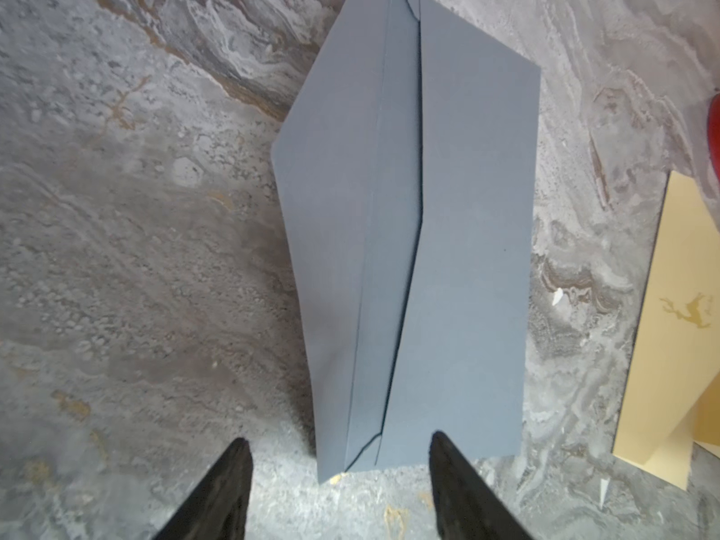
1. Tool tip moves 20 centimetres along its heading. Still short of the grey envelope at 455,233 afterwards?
No
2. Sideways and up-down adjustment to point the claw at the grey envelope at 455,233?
6.0 centimetres right; 3.5 centimetres up
